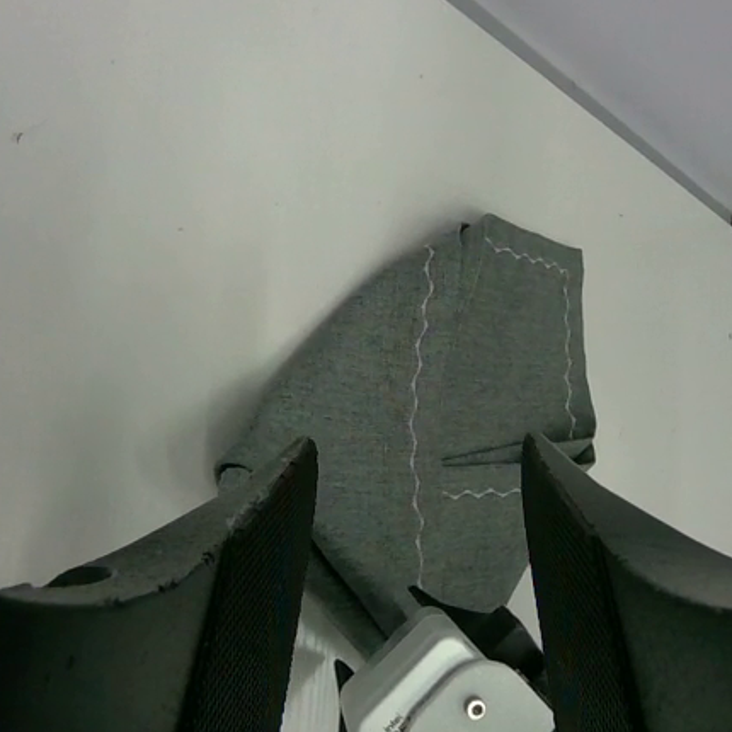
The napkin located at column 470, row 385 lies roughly 29.7 centimetres from the fingertips.
